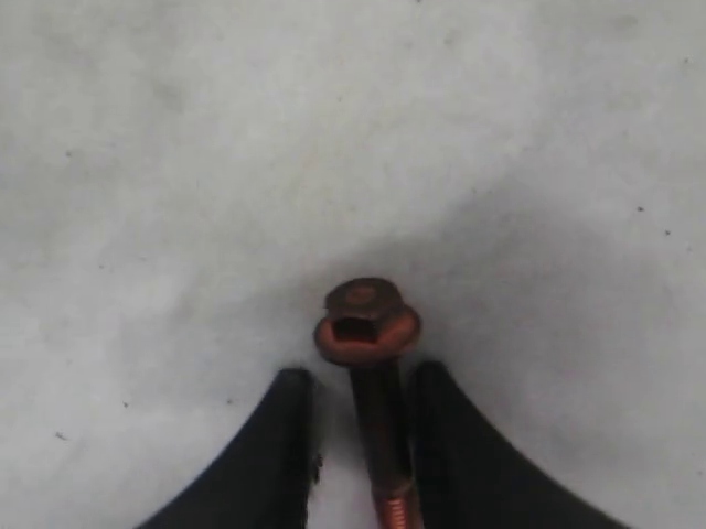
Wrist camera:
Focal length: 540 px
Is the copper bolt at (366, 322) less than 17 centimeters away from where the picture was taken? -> Yes.
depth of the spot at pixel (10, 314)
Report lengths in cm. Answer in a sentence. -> The depth of the spot at pixel (10, 314) is 10.8 centimeters.
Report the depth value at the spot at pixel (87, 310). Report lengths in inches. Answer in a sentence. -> The camera sees the spot at pixel (87, 310) at a depth of 4.2 inches.
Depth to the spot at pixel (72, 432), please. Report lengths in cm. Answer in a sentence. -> The spot at pixel (72, 432) has a depth from the camera of 11.8 centimeters.
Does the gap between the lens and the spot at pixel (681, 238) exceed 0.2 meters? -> No.
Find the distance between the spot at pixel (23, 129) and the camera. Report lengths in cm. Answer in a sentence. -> Seen from the camera, the spot at pixel (23, 129) lies at a depth of 9.5 centimeters.
